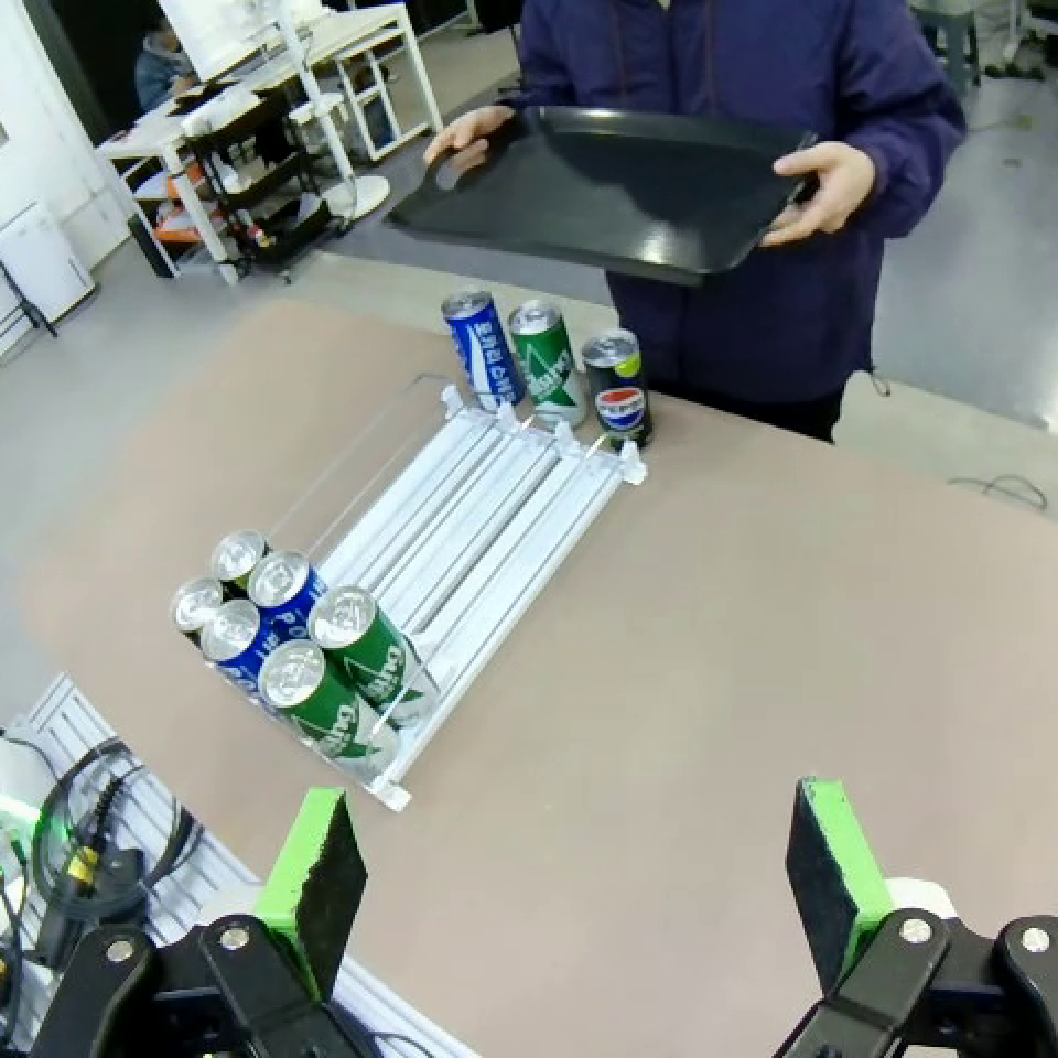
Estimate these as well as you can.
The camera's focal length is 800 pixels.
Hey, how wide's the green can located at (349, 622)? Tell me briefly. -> Somewhere near 2.0 in.
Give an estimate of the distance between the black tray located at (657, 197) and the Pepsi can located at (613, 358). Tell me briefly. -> Straight line: 5.7 in.
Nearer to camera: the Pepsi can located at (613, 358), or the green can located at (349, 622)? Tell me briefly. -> The green can is in front.
